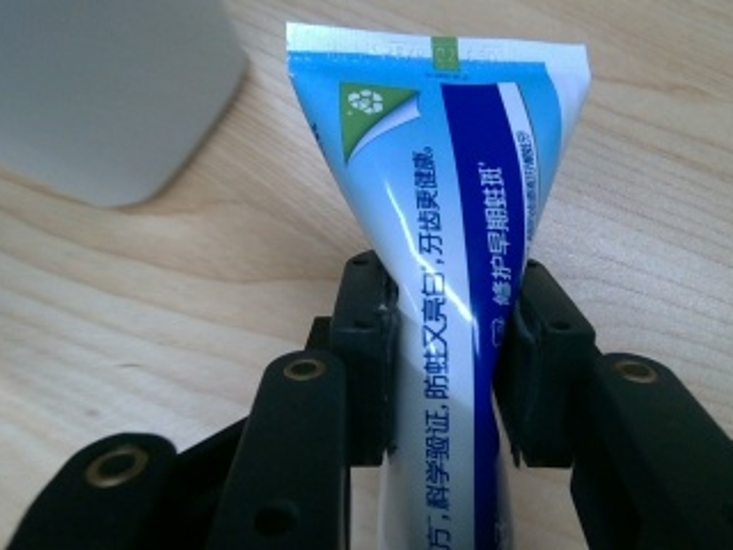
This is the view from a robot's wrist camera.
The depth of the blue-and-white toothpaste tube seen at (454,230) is 7 cm.
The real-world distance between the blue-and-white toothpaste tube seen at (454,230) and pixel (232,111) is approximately 11 cm.
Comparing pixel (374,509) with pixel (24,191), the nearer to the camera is pixel (374,509).
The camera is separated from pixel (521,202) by 7 cm.
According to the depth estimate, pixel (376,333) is 7 cm from the camera.
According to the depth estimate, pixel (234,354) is 14 cm from the camera.
